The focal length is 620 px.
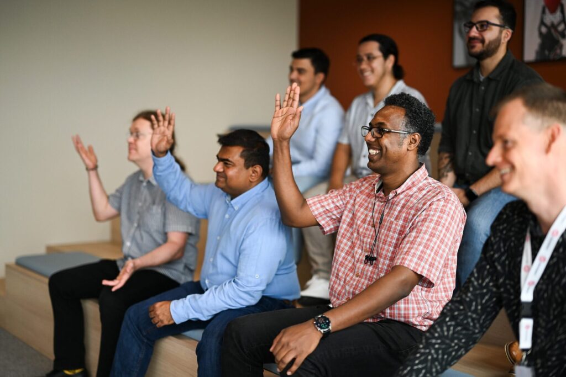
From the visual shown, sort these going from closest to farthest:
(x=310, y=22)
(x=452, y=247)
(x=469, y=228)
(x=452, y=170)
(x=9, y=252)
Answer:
(x=452, y=247) → (x=469, y=228) → (x=452, y=170) → (x=9, y=252) → (x=310, y=22)

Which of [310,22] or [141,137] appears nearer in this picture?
[141,137]

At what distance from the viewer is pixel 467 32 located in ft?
8.85

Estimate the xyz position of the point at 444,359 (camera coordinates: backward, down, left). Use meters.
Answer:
(-1.39, 0.38, -0.36)

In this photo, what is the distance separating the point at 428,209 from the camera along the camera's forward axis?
1.85 meters

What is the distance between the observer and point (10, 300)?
361cm

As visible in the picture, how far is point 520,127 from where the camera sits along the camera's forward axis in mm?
1255

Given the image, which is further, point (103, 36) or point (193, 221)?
point (103, 36)

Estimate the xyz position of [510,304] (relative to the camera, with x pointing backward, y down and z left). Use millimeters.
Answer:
(-1395, 261, -511)

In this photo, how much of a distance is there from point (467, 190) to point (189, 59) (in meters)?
3.19

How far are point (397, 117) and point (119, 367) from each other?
146cm

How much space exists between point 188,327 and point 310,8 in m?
3.95

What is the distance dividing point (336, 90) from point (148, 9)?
1732 mm

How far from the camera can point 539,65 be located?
4008 millimetres

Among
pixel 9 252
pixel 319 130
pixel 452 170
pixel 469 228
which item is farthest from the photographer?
pixel 9 252

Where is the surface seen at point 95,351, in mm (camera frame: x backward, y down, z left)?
(-2918, 770, 883)

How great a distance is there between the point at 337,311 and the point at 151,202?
1.43 m

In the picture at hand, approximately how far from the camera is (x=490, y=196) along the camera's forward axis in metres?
2.43

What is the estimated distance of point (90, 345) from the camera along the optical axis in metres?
2.95

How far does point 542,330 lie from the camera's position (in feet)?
4.32

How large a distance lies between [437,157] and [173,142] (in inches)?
54.4

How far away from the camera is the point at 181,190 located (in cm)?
268

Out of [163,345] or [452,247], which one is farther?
[163,345]
